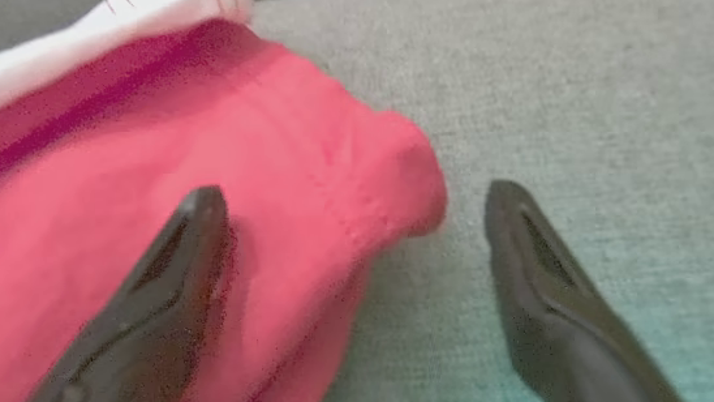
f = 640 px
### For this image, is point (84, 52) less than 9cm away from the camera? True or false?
False.

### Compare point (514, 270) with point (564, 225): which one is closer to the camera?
point (514, 270)

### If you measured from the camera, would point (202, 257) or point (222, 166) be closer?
point (202, 257)

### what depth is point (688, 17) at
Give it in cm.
15.3

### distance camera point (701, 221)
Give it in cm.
11.8

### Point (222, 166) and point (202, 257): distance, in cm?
3.8

